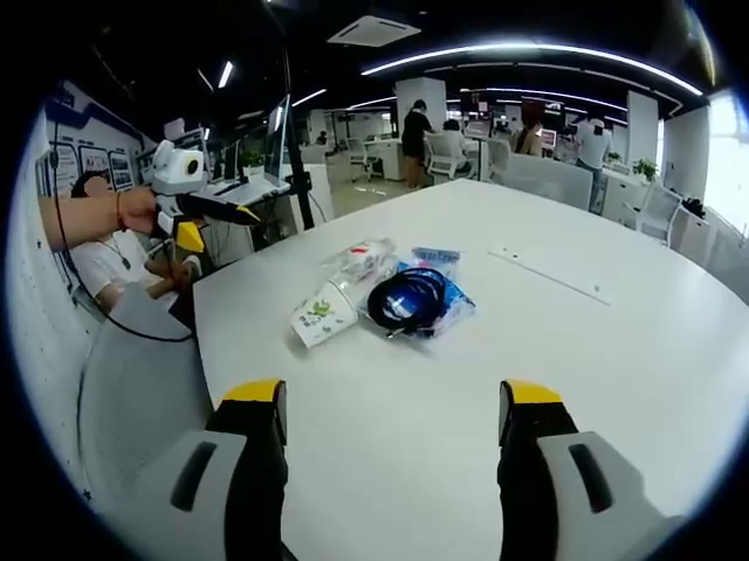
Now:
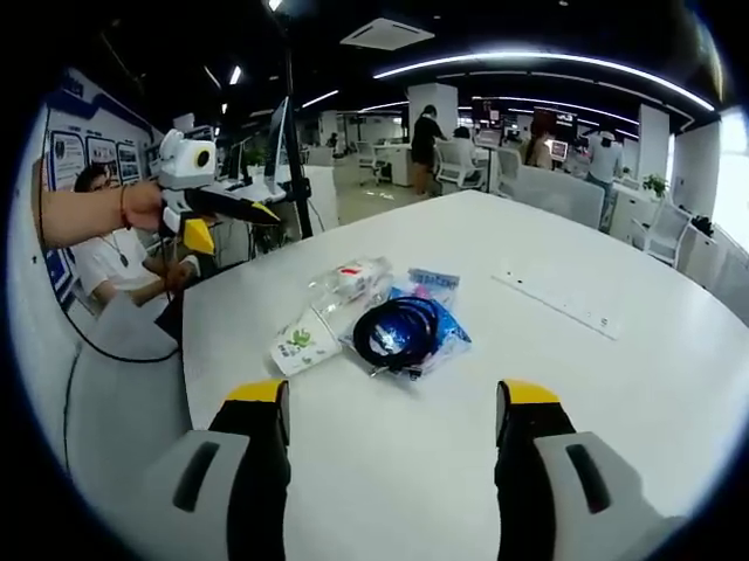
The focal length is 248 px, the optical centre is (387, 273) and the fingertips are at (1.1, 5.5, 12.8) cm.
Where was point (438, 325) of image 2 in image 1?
[445, 292]
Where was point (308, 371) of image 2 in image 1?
[328, 341]
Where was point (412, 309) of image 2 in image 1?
[420, 279]
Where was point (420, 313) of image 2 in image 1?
[428, 283]
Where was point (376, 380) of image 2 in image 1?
[390, 344]
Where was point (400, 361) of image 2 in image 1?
[414, 324]
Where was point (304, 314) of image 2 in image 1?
[322, 288]
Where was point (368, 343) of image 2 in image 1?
[381, 311]
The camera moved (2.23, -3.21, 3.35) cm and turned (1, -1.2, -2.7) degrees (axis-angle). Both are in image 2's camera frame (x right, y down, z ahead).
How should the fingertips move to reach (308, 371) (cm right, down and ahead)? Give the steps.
Same point in image 1: (328, 341)
Lens distortion: too large to triangulate
Estimated depth ≈ 30.4 cm
Right of the camera ≈ -10.7 cm
Down from the camera ≈ 13.2 cm
Offset = (right, down, depth) - fingertips = (-10.7, 13.2, 30.4) - (1.1, 5.5, 12.8) = (-11.8, 7.7, 17.6) cm
Between the fingers? no
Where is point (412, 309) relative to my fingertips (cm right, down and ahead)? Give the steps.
Same point in image 1: (420, 279)
Lens distortion: small
With the camera's turn undone = (420, 279) rotated by (-1, 1.2, 2.7) degrees = (425, 285)
Disparity in y = 285 - 309 = -24 px
Pixels from centre = 285 - 273 = 12 px
Depth = (focal length * move down - pixels from centre * move ahead) / disparity = (248 * (-3.21) - 12 * 3.35) / (-24) = (-796.08 - 40.2) / (-24) = -836.28 / (-24) = 34.8 cm
Right of the camera = (x - centre x) * depth / focal length = (412 - 387) * 34.8 / 248 = 3.5 cm
Down from the camera = (y - centre y) * depth / focal length = (309 - 273) * 34.8 / 248 = 5.1 cm
Offset = (right, down, depth) - fingertips = (3.5, 5.1, 34.8) - (1.1, 5.5, 12.8) = (2.4, -0.4, 22.0) cm
Between the fingers? no
